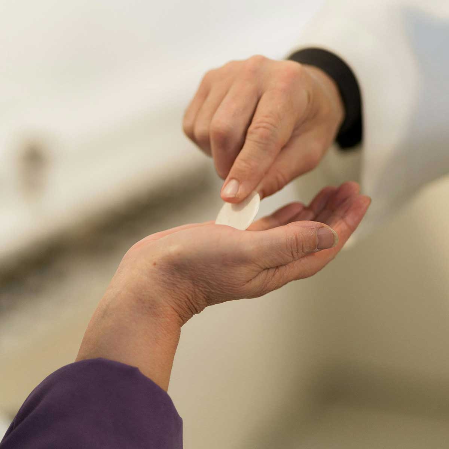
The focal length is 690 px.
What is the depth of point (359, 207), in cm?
41.9
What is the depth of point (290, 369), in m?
0.53
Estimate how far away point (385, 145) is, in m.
0.48
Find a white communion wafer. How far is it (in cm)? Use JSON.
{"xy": [240, 212], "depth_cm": 41.5}
